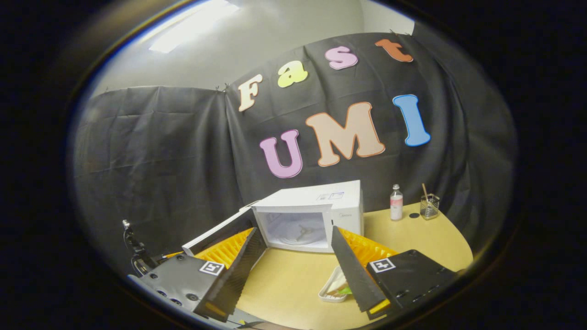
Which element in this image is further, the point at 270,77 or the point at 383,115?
the point at 270,77

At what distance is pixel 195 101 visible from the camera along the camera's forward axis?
2.788 feet

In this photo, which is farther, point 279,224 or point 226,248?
point 279,224

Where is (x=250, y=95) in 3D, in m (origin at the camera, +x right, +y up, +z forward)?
(-0.356, 0.660, 1.000)

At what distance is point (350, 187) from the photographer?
540mm

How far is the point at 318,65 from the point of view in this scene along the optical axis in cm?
71.9

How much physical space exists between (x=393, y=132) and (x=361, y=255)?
0.729 meters

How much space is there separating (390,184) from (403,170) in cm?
11.3

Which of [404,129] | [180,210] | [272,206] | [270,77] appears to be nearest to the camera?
[272,206]

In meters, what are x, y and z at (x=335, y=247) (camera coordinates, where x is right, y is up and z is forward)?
(0.041, -0.092, 0.127)

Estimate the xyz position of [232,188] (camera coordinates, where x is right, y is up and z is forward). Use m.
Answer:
(-0.496, -0.176, 1.075)

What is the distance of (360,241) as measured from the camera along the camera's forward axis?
0.106 metres

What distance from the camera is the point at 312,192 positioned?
60.4 centimetres

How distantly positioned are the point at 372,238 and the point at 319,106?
0.789 m

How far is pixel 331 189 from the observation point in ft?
1.874

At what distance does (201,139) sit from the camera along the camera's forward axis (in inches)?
35.50

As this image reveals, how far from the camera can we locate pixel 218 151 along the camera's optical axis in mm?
1019

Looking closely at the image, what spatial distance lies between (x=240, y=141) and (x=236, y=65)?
3.014ft

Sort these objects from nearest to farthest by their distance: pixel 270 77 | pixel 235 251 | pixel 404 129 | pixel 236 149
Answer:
pixel 235 251 → pixel 404 129 → pixel 270 77 → pixel 236 149

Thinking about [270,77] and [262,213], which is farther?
[270,77]

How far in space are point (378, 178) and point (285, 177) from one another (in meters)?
0.557

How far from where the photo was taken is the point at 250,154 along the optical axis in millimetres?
1063

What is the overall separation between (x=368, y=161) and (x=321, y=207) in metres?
0.430
